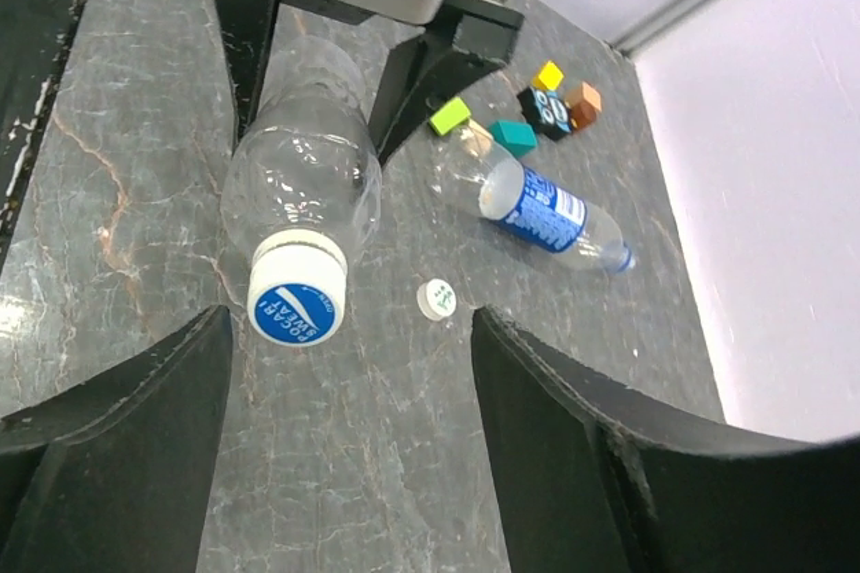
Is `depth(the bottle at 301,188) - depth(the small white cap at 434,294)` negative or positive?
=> negative
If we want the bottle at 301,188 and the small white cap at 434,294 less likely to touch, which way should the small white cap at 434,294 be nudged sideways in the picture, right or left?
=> right
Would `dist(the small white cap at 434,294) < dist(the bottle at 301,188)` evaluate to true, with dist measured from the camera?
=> no
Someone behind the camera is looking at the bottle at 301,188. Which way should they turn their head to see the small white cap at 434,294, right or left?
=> right
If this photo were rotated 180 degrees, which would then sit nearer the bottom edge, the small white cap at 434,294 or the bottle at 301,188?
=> the bottle
